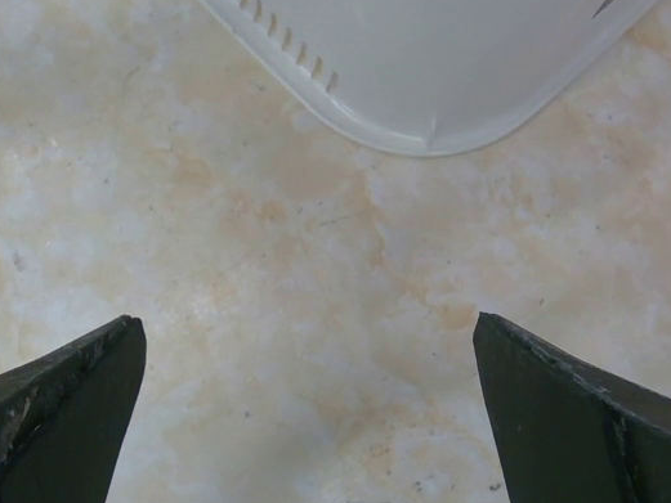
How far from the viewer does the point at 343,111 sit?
31.0cm

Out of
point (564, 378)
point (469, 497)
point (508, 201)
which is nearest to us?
point (564, 378)

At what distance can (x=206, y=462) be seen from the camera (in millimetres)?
273

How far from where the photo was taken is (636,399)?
0.092 meters

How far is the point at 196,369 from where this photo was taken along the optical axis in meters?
0.281

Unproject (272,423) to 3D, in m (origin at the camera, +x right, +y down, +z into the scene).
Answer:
(-0.032, 0.087, 0.279)

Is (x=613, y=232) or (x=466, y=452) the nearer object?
(x=466, y=452)

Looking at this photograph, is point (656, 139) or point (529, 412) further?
point (656, 139)

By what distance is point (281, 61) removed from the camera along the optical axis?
31.2 cm

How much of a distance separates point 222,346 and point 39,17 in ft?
0.691

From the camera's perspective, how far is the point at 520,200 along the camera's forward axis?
0.309 m

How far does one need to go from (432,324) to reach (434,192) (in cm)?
7.2

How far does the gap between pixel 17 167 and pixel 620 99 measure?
0.338 metres

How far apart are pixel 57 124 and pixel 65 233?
0.061m

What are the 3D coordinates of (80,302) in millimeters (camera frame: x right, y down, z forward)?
(-131, 26, 282)

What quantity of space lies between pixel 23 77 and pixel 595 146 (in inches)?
12.63

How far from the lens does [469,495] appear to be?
281 mm

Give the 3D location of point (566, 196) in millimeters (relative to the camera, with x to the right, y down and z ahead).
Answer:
(128, -31, 312)

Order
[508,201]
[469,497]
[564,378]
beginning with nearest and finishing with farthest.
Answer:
[564,378] < [469,497] < [508,201]

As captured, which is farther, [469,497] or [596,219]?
[596,219]

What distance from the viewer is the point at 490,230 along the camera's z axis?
30.5cm

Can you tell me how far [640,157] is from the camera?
31.9 cm

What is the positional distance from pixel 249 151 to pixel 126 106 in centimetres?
7.2
